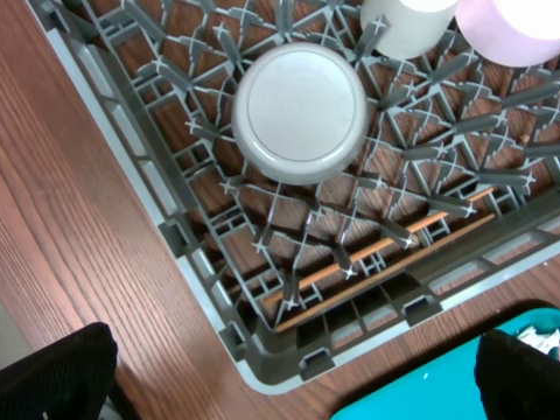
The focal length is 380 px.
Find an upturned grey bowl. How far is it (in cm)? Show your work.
Position in the image: (299, 111)
Opposite edges: (252, 162), (349, 65)
Size in pixels = sqrt((349 - 252)^2 + (162 - 65)^2) = 137 px
True size ≈ 10.3 cm
Depth = focal length * true size / size in pixels = 380 * 10.3 / 137 = 28.6 cm
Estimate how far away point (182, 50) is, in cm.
36.0
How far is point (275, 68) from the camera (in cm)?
27.8
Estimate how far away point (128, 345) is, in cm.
40.4
